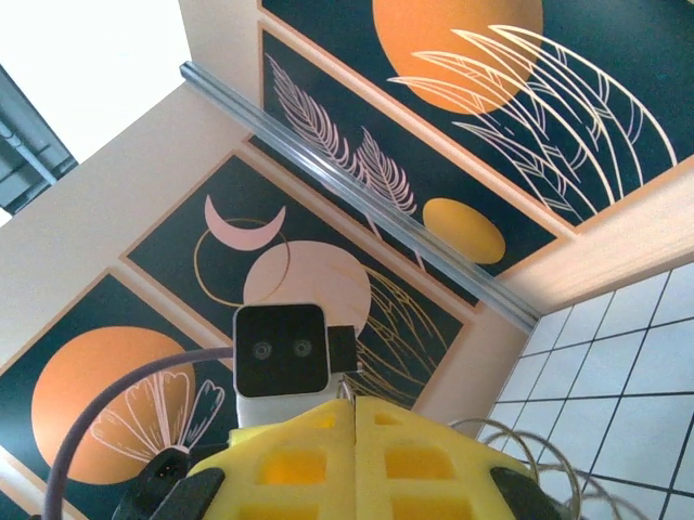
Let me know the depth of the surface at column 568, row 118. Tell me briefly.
It's 52.2 cm away.
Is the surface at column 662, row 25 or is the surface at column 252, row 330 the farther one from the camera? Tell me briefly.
The surface at column 662, row 25 sits farther back.
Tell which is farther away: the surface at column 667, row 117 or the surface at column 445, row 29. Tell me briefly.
The surface at column 445, row 29 sits farther back.
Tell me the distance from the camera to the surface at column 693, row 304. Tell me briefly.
Close to 48.7 cm.
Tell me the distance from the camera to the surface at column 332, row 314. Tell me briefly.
About 84.4 cm.
